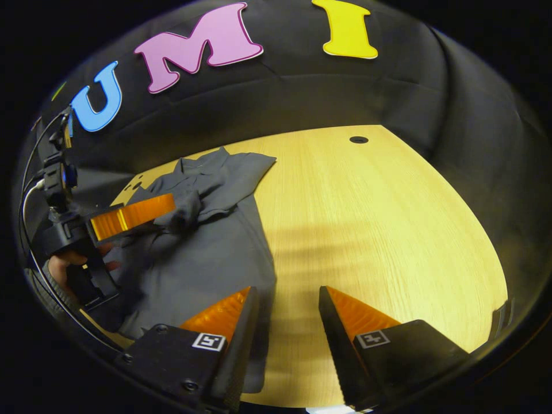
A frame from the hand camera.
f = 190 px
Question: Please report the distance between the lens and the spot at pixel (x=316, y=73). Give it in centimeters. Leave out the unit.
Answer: 38.6

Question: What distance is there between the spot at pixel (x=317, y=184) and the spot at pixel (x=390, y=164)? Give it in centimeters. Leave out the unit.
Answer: 19.3

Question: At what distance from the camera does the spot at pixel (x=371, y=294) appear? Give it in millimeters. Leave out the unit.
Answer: 175

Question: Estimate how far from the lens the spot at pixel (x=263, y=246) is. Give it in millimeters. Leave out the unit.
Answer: 256

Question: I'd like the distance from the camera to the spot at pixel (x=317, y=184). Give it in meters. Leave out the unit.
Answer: 0.356

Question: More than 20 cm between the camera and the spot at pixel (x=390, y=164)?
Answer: Yes

